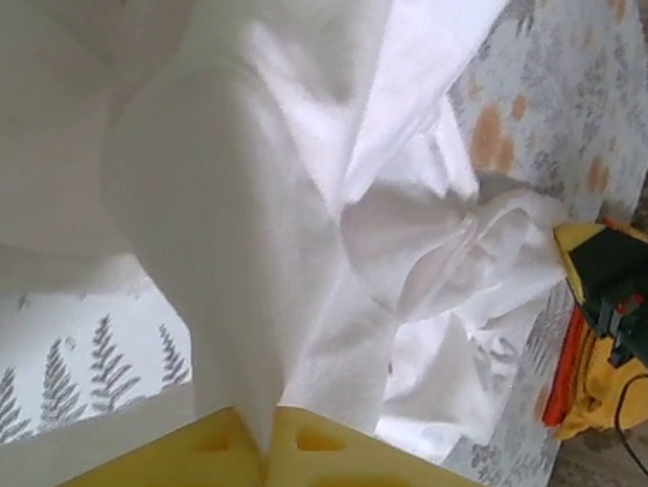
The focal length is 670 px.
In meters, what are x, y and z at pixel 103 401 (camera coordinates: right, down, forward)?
(-0.080, 0.057, 0.240)

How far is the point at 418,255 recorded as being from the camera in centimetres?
34.5

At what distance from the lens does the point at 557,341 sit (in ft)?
2.36

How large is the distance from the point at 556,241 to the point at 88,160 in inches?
16.67

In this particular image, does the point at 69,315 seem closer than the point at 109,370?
Yes

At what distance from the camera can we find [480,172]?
0.46 metres

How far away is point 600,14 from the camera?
23.75 inches

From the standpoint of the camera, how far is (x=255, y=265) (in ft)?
0.37

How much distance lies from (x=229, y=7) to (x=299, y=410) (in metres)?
0.12

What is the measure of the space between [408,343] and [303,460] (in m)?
0.32

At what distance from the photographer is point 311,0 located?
0.593ft

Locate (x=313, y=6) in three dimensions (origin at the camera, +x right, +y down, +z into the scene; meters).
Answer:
(-0.003, -0.065, 0.180)

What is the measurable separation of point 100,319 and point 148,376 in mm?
37

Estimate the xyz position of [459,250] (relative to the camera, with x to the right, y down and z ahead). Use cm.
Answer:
(7.4, 0.3, 38.2)

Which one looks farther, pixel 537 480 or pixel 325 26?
pixel 537 480

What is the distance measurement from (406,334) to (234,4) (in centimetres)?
25.5

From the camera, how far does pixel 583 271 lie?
1.673 feet

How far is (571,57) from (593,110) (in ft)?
0.32

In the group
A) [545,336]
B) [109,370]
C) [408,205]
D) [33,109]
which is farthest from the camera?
[545,336]

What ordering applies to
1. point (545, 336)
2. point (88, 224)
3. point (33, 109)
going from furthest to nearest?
point (545, 336), point (88, 224), point (33, 109)

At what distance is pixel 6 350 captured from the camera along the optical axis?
202 mm

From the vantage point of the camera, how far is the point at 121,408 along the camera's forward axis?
0.790ft

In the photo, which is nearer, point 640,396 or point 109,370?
point 109,370
